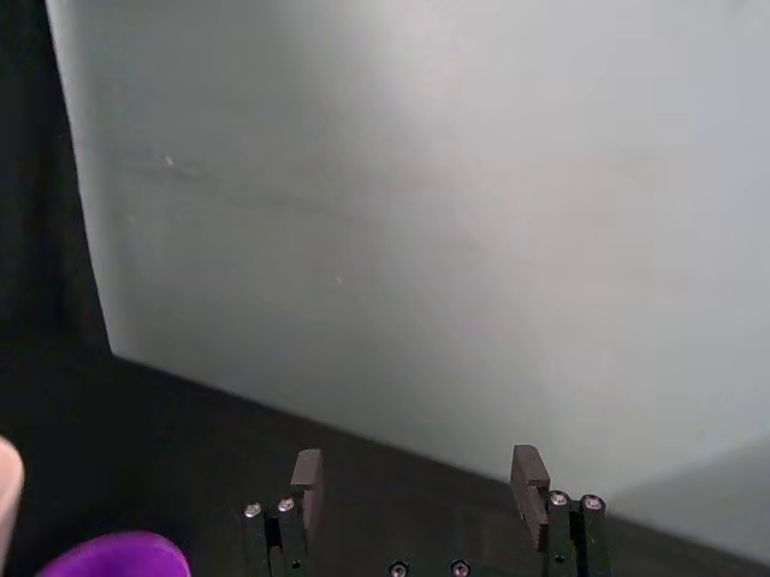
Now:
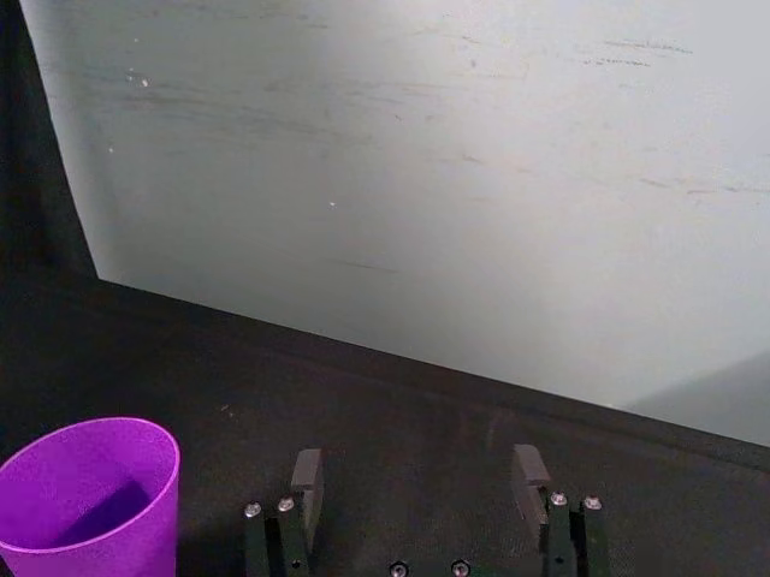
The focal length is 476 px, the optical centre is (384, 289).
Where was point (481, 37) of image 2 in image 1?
[485, 137]
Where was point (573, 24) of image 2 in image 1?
[570, 130]
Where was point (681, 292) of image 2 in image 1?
[678, 381]
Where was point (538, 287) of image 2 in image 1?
[538, 369]
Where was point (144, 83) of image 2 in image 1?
[169, 161]
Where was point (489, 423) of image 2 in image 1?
[486, 526]
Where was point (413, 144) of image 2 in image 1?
[419, 229]
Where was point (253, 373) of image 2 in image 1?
[258, 464]
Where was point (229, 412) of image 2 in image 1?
[233, 508]
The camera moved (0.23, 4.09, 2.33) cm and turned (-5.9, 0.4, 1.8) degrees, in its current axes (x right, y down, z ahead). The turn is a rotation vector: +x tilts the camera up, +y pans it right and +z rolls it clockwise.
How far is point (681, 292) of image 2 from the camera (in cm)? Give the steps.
In image 1: (678, 381)
Lens distortion: small
With the camera's turn undone = (678, 381) rotated by (5.9, -0.4, -1.8) degrees = (671, 322)
Shift in y = 322 - 292 = 30 px
Pixels from centre = 322 - 289 = 33 px
Depth = (focal length * move down - pixels from centre * move ahead) / shift = (476 * 4.09 - 33 * 2.33) / 30 = (1946.84 - 76.89) / 30 = 1869.95 / 30 = 62.3 cm
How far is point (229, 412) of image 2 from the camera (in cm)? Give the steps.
In image 1: (233, 508)
Lens distortion: small
With the camera's turn undone = (233, 508) rotated by (5.9, -0.4, -1.8) degrees = (242, 456)
Shift in y = 456 - 412 = 44 px
Pixels from centre = 456 - 289 = 167 px
Depth = (focal length * move down - pixels from centre * move ahead) / shift = (476 * 4.09 - 167 * 2.33) / 44 = (1946.84 - 389.11) / 44 = 1557.73 / 44 = 35.4 cm
